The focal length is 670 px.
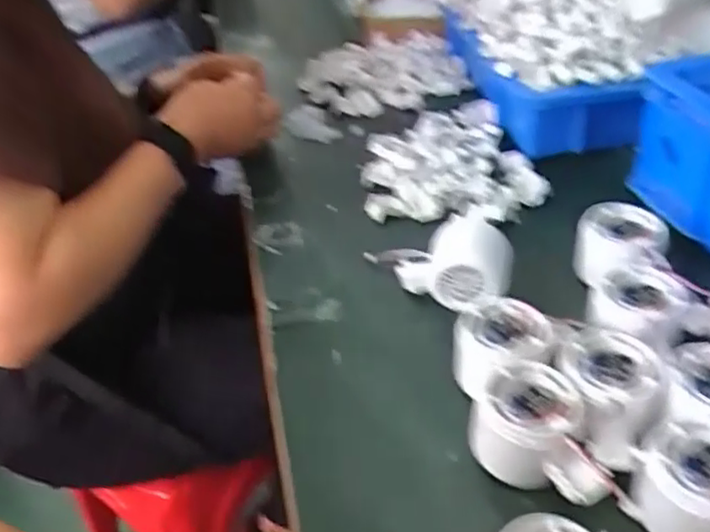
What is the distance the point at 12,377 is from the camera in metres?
0.641

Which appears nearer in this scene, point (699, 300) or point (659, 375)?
point (659, 375)

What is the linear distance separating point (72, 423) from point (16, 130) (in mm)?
293

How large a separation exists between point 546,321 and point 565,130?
317 millimetres

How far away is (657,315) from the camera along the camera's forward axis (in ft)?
1.411

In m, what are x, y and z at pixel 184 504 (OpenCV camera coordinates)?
(-0.198, 0.278, 0.791)

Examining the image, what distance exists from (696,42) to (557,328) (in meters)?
0.372

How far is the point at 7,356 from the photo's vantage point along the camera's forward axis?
0.538 metres

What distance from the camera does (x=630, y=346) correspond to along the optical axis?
0.410m

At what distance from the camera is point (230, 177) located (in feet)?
2.264

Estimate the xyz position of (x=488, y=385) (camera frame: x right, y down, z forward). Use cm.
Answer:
(7.9, 7.1, 39.3)

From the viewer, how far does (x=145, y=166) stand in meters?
0.607

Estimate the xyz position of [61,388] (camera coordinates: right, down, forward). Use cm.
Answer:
(-27.5, 11.5, 64.4)

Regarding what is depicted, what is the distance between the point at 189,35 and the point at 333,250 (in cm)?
90.6

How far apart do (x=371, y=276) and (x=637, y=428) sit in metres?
0.249

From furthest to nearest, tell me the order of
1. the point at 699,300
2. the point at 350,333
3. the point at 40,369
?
the point at 40,369 → the point at 350,333 → the point at 699,300

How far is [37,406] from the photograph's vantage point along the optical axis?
65.7cm

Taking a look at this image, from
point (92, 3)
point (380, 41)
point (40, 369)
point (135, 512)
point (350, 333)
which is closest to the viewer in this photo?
point (350, 333)

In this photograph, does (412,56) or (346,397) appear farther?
(412,56)

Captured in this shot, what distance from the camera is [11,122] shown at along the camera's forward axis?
20.85 inches

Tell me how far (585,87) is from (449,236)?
0.231 m

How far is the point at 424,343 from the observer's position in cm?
50.5

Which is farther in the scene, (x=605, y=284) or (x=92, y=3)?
(x=92, y=3)
